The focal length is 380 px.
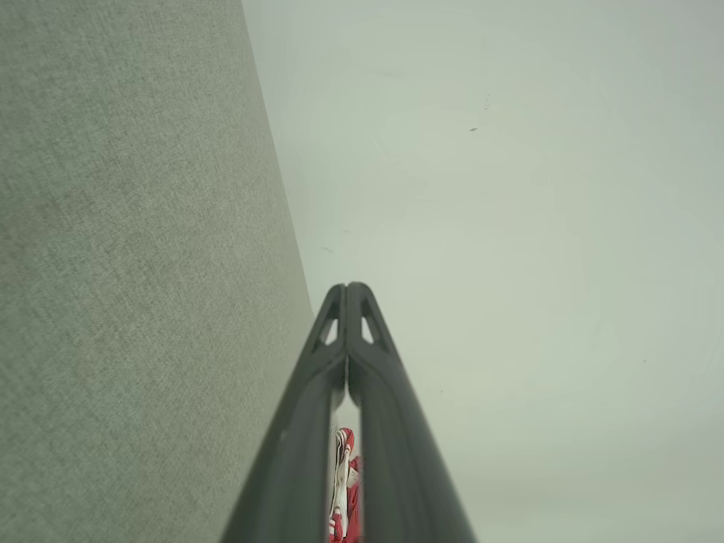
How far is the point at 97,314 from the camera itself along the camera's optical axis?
16.4cm

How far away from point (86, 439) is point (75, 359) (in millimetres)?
36

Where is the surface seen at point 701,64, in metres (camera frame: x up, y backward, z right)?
(0.235, -0.432, 0.383)

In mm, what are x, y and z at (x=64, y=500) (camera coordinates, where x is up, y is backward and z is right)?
(-96, -143, -124)

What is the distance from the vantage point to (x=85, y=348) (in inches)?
6.23

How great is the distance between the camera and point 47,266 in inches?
5.76

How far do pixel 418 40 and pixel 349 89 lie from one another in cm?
9.5

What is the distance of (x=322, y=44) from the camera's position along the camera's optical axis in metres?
0.45

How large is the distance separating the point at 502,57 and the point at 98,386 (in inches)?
19.66

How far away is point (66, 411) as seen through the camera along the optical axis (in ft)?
0.48

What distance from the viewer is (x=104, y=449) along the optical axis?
160mm

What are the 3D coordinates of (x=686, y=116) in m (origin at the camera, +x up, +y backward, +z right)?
(0.185, -0.457, 0.386)

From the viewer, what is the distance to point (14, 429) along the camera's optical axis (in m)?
0.13

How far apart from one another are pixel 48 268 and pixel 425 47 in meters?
0.44

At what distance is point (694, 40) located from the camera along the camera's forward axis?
423 mm

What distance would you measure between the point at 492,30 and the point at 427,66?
7.8 cm

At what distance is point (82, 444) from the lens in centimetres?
15.2

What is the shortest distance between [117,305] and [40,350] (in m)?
0.04
